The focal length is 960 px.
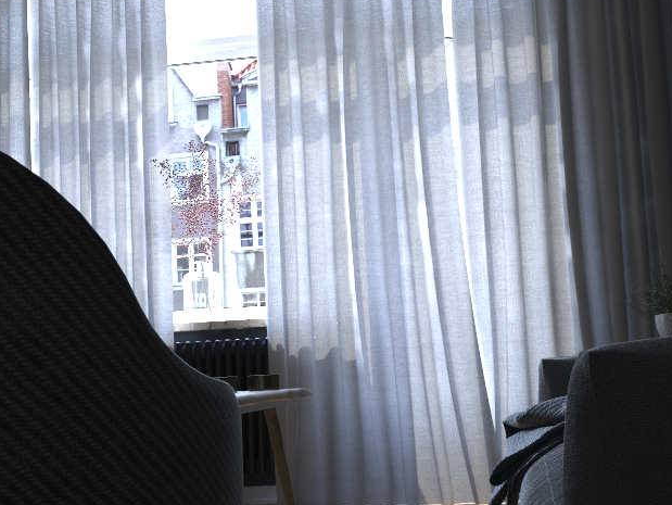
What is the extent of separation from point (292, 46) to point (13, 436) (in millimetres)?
3737

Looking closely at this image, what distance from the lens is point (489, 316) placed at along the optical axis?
408 centimetres

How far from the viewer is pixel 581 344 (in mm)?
3992

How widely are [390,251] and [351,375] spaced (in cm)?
56

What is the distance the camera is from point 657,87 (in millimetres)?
4007

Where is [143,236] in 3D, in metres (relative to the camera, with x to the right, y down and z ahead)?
(-0.87, -0.07, 4.43)

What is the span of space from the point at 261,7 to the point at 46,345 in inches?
150

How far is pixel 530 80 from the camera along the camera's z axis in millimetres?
4160

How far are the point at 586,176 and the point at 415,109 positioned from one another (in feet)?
2.63

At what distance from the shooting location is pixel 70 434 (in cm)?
84

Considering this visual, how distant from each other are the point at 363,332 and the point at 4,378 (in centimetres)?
333

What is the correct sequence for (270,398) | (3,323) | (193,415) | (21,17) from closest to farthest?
1. (3,323)
2. (193,415)
3. (270,398)
4. (21,17)

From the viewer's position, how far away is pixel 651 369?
2.71 feet

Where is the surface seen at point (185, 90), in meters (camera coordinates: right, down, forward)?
(-0.75, -0.81, 4.88)

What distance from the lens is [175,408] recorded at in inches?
36.8

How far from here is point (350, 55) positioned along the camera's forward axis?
428 centimetres

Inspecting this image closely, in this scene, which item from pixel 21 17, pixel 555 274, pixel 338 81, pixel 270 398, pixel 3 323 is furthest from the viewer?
pixel 21 17

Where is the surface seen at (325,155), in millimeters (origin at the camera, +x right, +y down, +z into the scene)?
(-47, -429, 4302)

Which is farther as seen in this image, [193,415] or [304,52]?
[304,52]

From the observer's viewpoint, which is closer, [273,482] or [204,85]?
[273,482]

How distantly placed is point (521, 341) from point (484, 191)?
0.66 meters

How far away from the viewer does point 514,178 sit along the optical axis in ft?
13.4

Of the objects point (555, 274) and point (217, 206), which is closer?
point (555, 274)
